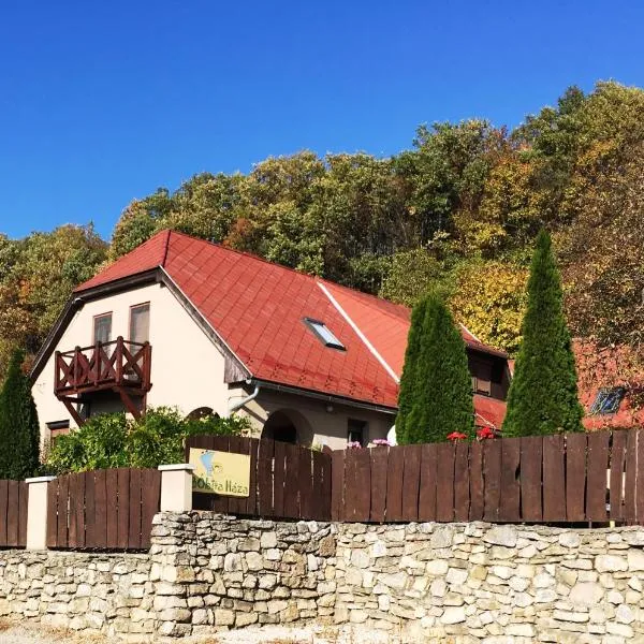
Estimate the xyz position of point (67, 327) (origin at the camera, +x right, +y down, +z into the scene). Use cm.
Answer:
(-655, 15, 2475)

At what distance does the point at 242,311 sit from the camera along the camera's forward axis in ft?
70.8

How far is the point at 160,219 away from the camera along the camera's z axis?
46406 mm

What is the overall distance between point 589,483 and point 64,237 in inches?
1746

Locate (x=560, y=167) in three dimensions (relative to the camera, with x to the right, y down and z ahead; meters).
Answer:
(9.83, -6.34, 39.66)

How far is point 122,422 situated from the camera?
19109mm

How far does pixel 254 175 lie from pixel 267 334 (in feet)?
88.7

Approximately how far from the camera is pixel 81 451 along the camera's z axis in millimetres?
17891

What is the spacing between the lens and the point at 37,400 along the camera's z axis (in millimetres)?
25047

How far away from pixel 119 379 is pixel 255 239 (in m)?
22.1

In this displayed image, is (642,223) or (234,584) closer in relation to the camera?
(234,584)

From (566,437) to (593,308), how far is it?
7791 mm

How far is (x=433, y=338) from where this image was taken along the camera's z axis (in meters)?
18.0

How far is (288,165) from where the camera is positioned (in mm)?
45844

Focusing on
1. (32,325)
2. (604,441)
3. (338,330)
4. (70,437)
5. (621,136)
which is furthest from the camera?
(32,325)

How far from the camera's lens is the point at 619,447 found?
38.3ft

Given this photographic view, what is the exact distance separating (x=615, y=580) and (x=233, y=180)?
127 ft

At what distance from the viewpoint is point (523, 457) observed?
12570 millimetres

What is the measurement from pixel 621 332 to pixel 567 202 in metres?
19.4

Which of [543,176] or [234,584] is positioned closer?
[234,584]

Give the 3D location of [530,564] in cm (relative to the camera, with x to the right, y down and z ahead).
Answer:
(261, 303, 1205)

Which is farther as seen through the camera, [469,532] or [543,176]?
[543,176]

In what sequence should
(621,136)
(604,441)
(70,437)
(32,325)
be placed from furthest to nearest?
(32,325) > (621,136) > (70,437) > (604,441)
